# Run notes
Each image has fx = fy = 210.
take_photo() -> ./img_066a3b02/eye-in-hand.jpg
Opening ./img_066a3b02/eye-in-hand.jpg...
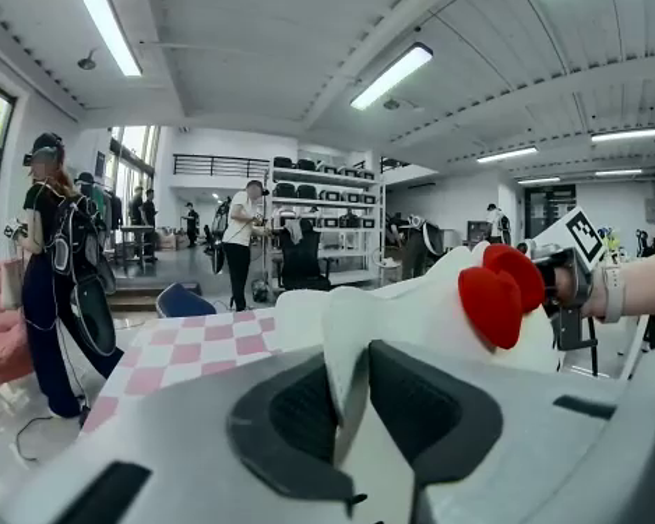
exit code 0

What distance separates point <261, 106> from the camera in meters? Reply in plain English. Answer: About 2.77 m.
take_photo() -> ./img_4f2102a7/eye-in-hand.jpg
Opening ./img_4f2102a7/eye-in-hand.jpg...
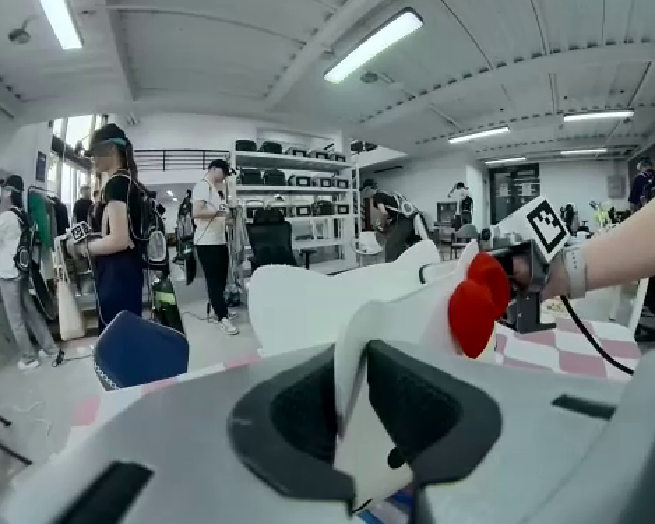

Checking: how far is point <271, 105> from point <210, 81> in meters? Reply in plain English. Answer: Best guess: 0.95 m.
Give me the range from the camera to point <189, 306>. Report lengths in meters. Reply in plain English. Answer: Approximately 2.54 m.
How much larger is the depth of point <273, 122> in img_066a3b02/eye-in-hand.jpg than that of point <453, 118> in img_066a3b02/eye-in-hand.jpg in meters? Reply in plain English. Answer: Close to 0.53 m.
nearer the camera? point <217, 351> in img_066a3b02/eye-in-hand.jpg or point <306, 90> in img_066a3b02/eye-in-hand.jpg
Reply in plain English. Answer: Point <217, 351> in img_066a3b02/eye-in-hand.jpg is closest.
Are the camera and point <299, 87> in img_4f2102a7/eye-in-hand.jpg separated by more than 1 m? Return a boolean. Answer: true
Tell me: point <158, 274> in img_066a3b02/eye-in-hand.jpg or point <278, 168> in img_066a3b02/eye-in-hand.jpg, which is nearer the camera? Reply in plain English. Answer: Point <278, 168> in img_066a3b02/eye-in-hand.jpg is closest.
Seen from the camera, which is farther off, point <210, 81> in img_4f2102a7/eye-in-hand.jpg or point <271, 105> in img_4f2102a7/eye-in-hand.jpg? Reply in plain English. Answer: The more distant is point <271, 105> in img_4f2102a7/eye-in-hand.jpg.
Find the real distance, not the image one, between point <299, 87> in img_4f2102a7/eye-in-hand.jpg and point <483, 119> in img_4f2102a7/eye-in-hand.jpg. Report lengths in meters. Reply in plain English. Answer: approx 3.62 m
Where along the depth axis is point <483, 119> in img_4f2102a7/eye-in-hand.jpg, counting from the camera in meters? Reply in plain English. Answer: Roughly 2.97 m.
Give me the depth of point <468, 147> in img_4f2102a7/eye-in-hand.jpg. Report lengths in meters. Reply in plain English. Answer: Estimated at 4.52 m.
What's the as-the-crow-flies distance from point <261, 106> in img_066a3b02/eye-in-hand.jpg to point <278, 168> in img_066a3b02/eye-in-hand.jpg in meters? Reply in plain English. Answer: Around 1.14 m, point to point.
